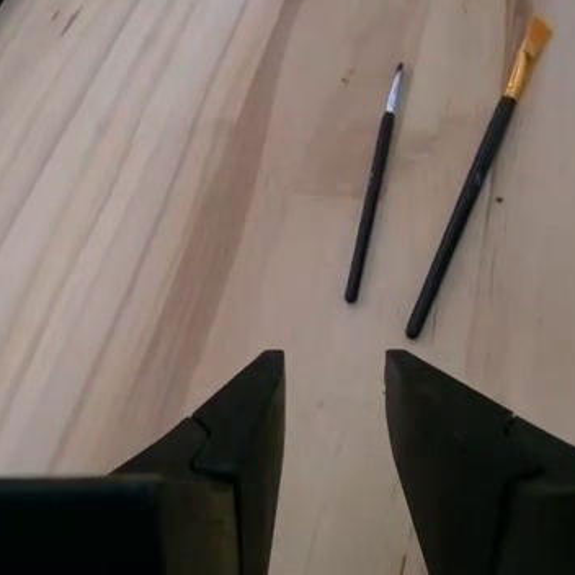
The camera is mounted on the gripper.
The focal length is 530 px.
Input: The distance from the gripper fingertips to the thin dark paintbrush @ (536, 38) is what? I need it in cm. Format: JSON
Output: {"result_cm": 24.8}
